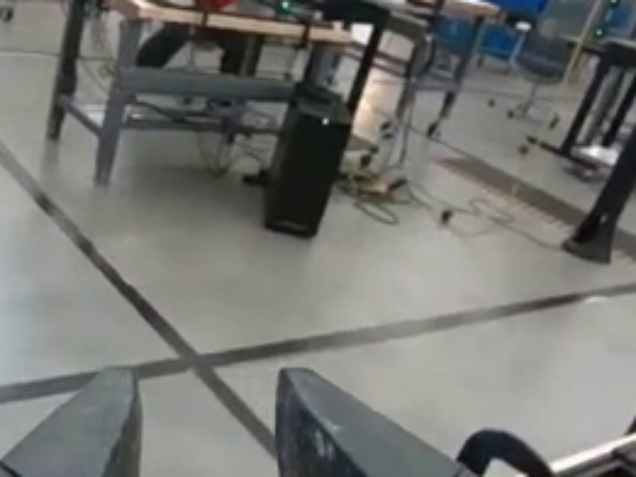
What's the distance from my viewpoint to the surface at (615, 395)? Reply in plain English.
Close to 3.28m.
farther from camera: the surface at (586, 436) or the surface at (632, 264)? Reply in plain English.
Looks like the surface at (632, 264).
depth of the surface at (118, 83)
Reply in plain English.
The camera is 3.52m from the surface at (118, 83).
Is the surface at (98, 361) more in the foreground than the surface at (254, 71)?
yes
